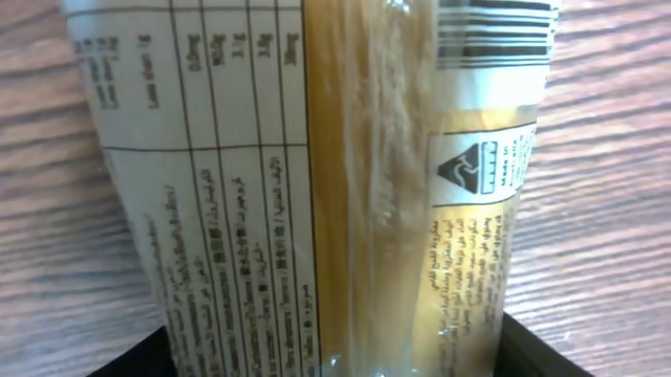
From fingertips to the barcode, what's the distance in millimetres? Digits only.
76

